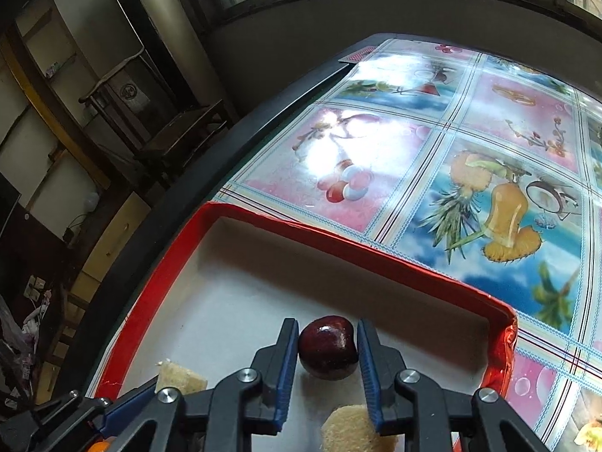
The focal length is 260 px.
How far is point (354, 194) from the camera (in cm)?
18.1
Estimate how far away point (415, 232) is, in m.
0.155
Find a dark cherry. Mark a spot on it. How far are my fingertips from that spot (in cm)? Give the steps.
Where the fingertips would meet: at (328, 333), depth ~ 12.9 cm
Dark cherry: at (327, 352), depth ~ 10.9 cm
Forward = object depth - fingertip depth = 10.9 - 12.9 = -2.0 cm
Right of the fingertips ~ 0.0 cm
Down from the fingertips ~ 0.3 cm
Straight-line distance = sqrt(forward**2 + right**2 + down**2) = sqrt((-2.0)**2 + 0.0**2 + 0.3**2) = 2.0 cm
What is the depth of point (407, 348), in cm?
12.1
